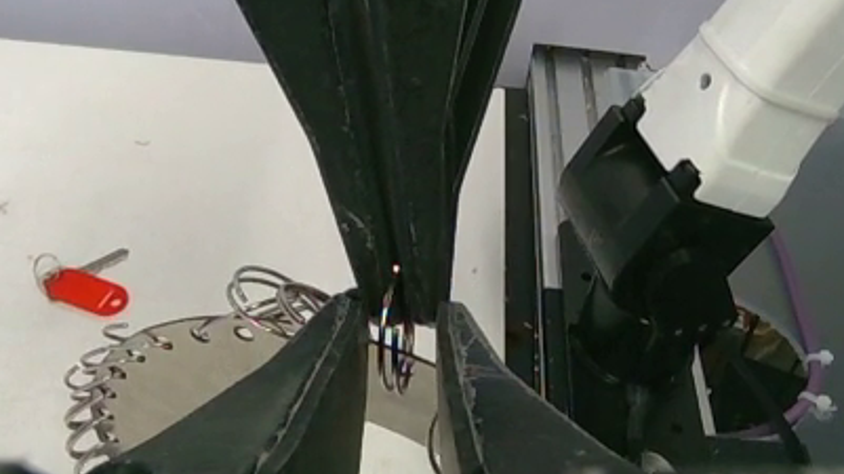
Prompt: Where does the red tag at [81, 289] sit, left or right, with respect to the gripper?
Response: The red tag at [81, 289] lies to the gripper's left.

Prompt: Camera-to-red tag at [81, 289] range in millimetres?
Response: The red tag at [81, 289] sits 465mm from the camera.

